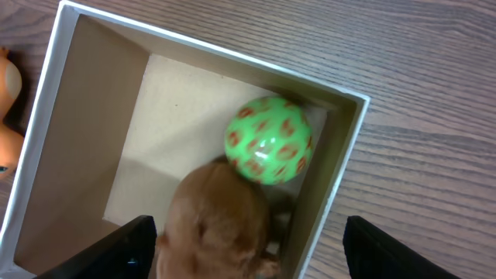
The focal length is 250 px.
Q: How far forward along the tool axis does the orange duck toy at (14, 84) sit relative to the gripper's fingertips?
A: 17.4 centimeters
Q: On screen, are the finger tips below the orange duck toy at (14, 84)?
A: yes
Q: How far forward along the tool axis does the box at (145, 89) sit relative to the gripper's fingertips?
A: 17.5 centimeters
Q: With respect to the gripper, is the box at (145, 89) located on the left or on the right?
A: left
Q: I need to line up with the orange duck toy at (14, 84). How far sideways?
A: left by 23.1 centimeters
